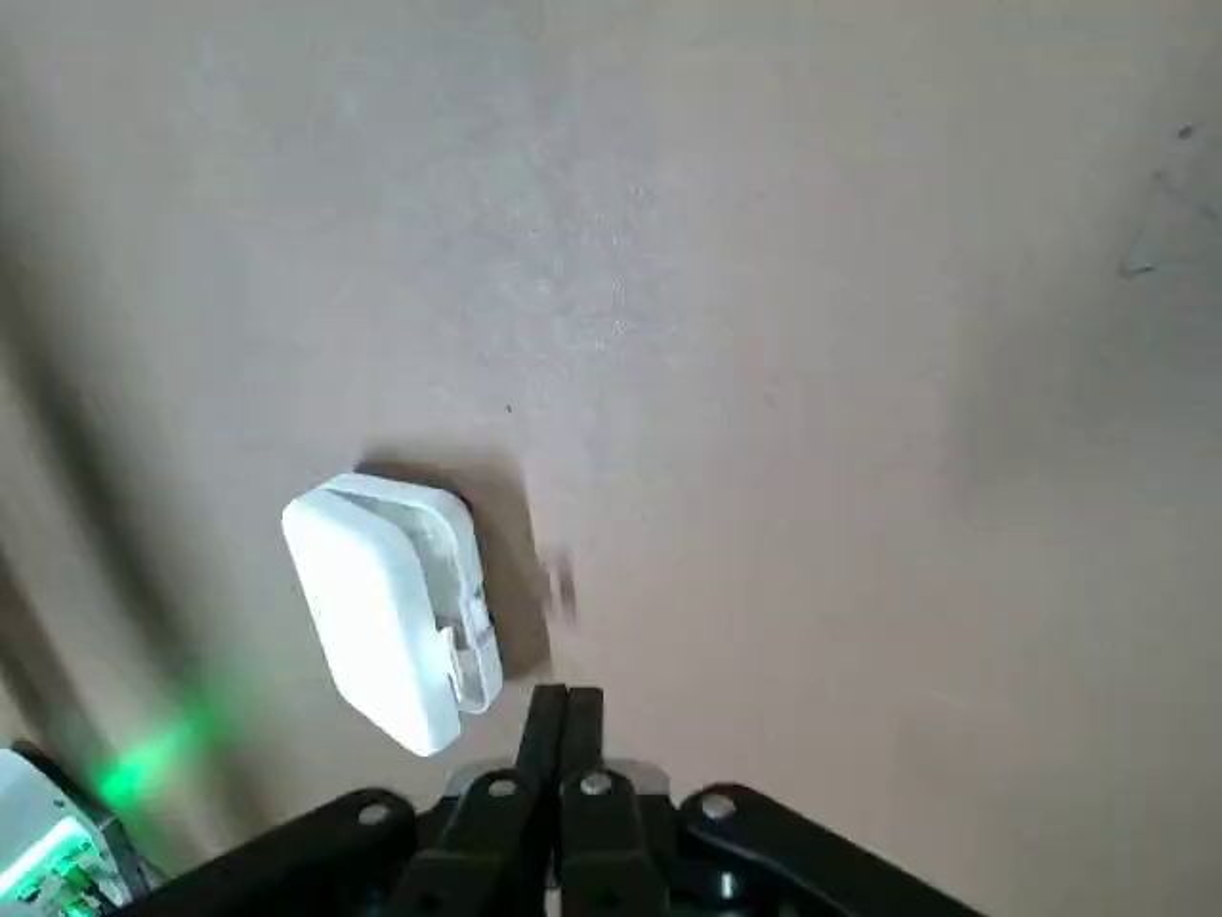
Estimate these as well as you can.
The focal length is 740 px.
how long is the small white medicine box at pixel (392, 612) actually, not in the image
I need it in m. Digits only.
0.118
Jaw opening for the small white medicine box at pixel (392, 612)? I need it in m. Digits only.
0.077
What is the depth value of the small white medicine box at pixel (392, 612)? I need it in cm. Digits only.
27.3
